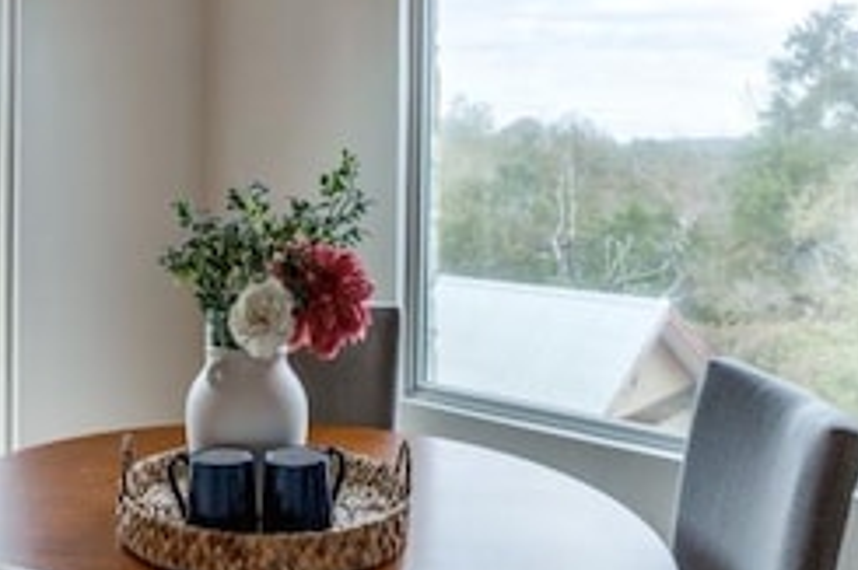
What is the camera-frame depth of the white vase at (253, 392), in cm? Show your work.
Edges: (185, 403), (308, 403)
Physical size parallel to the image plane ≈ 18.3 cm
Size in pixels = 308 - 185 = 123 px
Focal length ≈ 1110 px
Distance from the camera = focal length · physical size / size in pixels = 1110 · 18.3 / 123 = 165.1 cm
